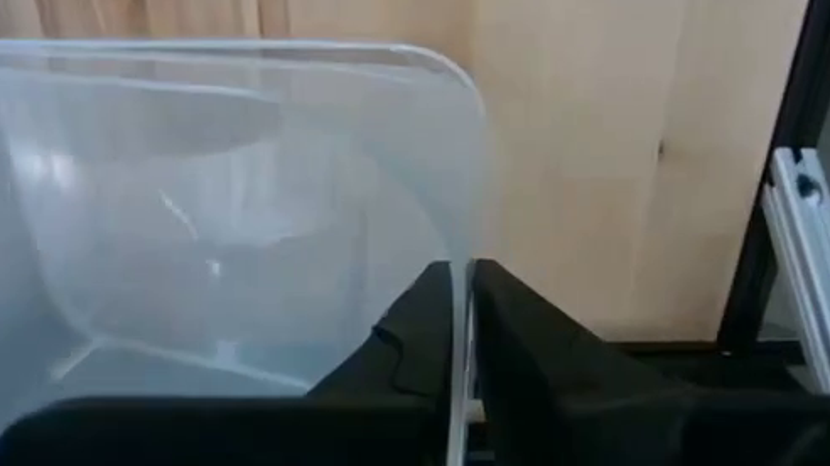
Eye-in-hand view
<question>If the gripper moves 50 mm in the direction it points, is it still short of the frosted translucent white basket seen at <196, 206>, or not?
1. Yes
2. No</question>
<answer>1</answer>
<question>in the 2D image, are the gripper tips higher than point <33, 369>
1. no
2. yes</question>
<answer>2</answer>
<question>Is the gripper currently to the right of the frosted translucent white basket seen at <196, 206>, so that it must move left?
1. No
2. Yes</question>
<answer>2</answer>
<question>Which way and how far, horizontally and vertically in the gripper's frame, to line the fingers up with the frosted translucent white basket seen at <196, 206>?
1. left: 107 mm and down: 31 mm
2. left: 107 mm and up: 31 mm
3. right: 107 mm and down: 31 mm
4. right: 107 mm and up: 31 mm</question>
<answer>1</answer>
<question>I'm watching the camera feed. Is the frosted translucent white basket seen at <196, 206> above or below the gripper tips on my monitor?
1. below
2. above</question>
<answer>2</answer>
